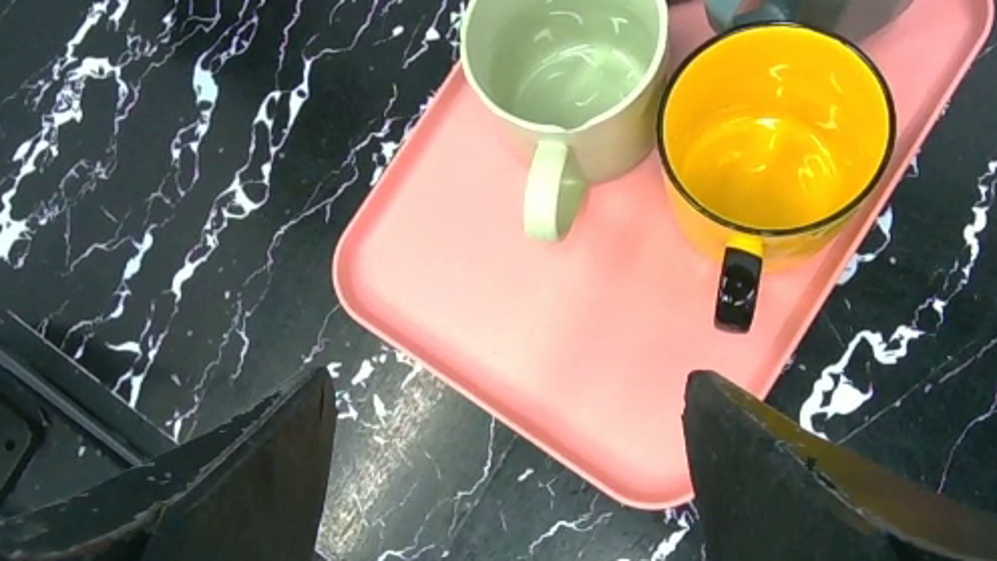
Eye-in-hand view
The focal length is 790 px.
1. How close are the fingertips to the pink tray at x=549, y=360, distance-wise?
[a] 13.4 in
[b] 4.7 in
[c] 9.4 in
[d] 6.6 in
c
